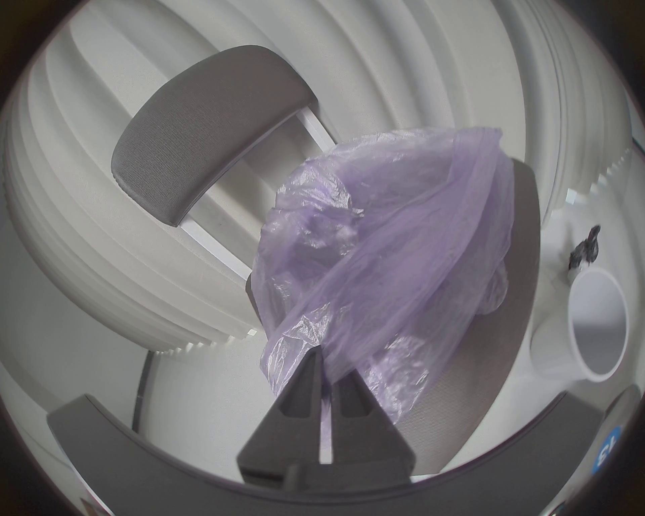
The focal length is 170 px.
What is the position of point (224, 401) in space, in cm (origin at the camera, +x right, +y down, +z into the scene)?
(-51.2, 75.6, 68.2)

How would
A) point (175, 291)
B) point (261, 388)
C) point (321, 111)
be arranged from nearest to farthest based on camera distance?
1. point (321, 111)
2. point (175, 291)
3. point (261, 388)

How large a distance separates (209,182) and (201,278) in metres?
0.392

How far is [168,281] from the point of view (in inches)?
19.32

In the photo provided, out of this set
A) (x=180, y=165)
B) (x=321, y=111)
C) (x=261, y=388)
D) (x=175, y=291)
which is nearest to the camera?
(x=180, y=165)

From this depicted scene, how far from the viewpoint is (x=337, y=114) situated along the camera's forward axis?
299 millimetres

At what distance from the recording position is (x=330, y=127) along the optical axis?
0.338m

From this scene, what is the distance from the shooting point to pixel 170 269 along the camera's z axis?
45.4 cm

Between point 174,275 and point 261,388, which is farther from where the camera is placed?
point 261,388

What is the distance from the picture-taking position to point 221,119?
0.216 meters

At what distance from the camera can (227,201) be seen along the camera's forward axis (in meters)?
0.399

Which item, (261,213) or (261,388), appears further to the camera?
(261,388)

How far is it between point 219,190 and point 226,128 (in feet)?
0.575

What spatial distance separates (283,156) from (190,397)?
4.932ft

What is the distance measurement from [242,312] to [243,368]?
369mm

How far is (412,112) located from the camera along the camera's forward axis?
0.778 feet

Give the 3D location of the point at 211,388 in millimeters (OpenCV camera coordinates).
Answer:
(-652, 771, 774)

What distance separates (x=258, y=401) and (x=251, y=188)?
82.6 cm

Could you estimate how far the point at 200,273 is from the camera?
0.495 m

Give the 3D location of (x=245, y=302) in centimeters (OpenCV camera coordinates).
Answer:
(-29.4, 17.0, 62.5)

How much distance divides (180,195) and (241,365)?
880mm

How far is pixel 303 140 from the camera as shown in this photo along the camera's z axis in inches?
14.36

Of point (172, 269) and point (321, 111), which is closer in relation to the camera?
point (321, 111)
